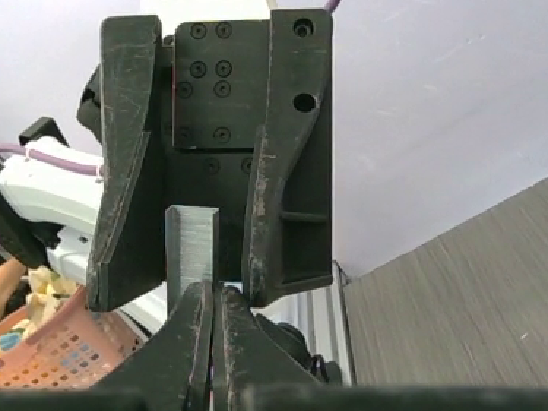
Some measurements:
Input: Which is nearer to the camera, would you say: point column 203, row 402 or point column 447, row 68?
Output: Point column 203, row 402
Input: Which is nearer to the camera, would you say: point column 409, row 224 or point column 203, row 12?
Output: Point column 203, row 12
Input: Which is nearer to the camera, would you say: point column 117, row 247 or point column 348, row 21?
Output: Point column 117, row 247
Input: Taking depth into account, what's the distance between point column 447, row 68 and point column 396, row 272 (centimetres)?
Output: Approx. 25.4 centimeters
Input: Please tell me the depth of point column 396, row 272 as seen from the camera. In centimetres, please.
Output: Approx. 72.6 centimeters
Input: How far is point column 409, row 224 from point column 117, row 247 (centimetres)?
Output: Approx. 69.2 centimeters
